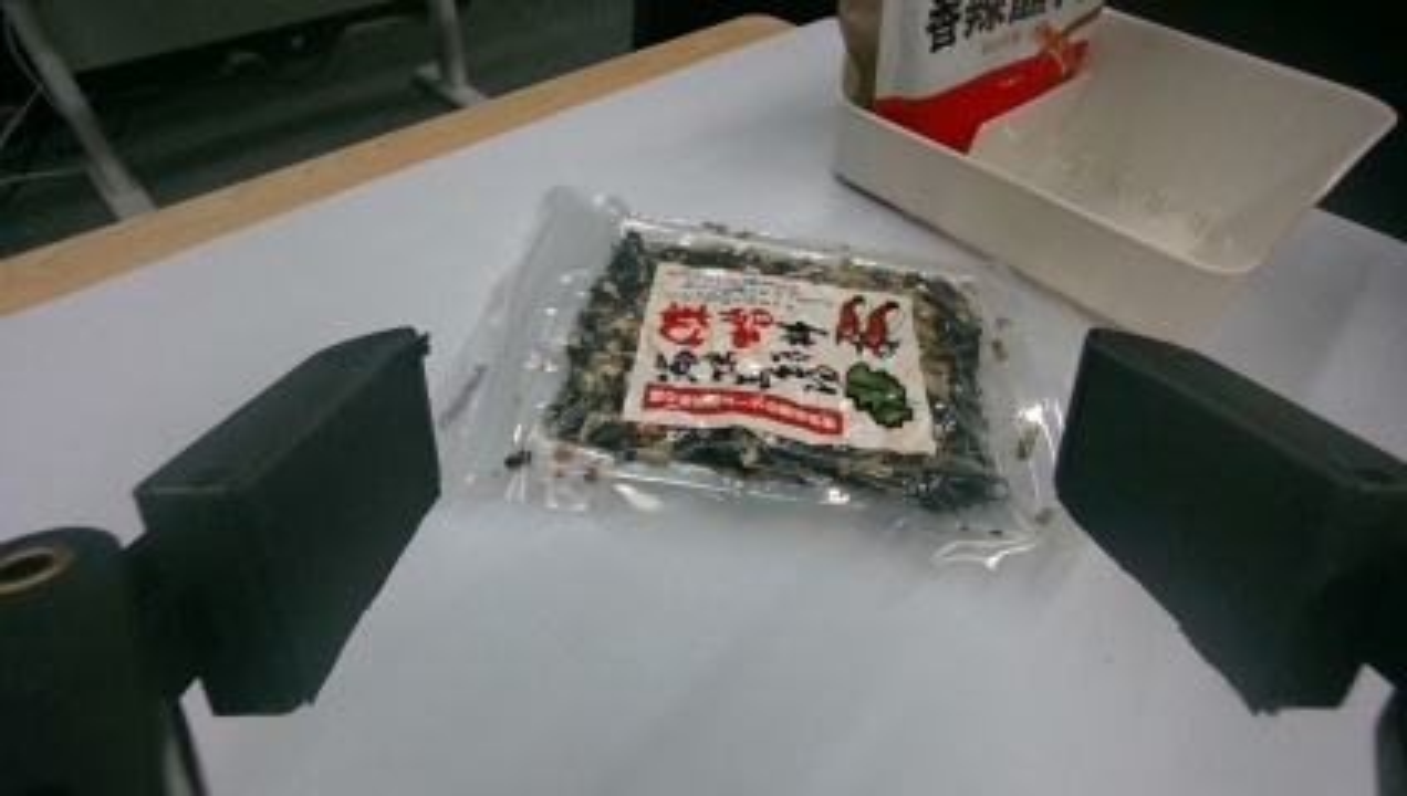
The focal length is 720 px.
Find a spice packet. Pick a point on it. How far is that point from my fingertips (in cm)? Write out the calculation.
Where the fingertips would meet: at (734, 367), depth ≈ 10.8 cm
Spice packet: at (711, 359), depth ≈ 29.5 cm
Forward = object depth - fingertip depth = 29.5 - 10.8 = 18.7 cm
Right of the fingertips ≈ -0.1 cm
Down from the fingertips ≈ -1.2 cm
Total distance = √(forward² + right² + down²) = √(18.7² + (-0.1)² + (-1.2)²) = 18.7 cm
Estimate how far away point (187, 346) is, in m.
0.298
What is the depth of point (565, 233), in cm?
35.0
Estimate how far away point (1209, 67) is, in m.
0.380
